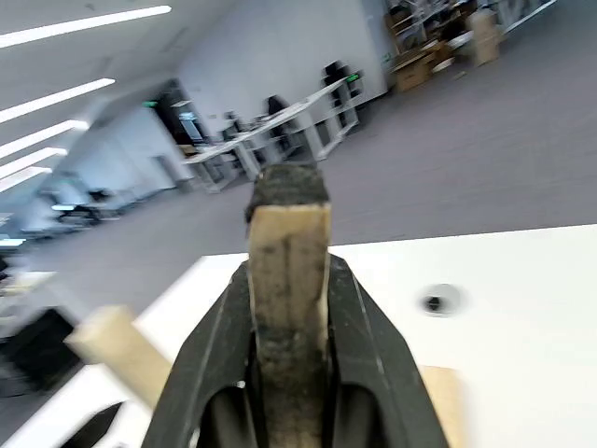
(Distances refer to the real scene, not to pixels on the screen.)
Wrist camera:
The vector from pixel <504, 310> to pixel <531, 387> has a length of 10 cm.
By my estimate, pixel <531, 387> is 26 cm from the camera.
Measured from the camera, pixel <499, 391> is 27 cm away.
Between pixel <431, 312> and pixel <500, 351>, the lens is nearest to pixel <500, 351>.
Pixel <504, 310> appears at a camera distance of 33 cm.
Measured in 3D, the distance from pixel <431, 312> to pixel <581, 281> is 16 cm.
